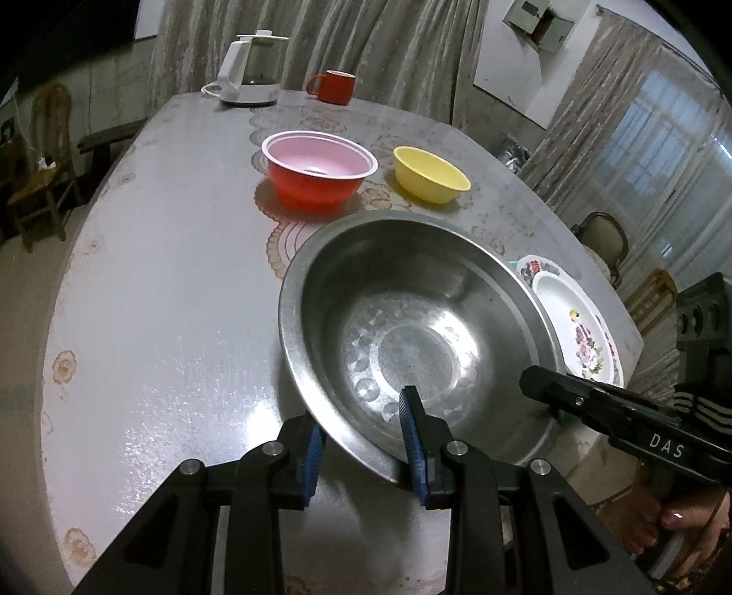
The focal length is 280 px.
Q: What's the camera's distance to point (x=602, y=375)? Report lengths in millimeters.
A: 228 millimeters.
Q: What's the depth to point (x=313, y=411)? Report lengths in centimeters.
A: 9.5 centimeters.
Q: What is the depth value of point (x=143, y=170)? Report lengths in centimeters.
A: 22.7 centimeters.
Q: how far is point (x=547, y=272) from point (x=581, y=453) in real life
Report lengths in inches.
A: 8.0 inches.
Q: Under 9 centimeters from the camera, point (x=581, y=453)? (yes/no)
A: No.
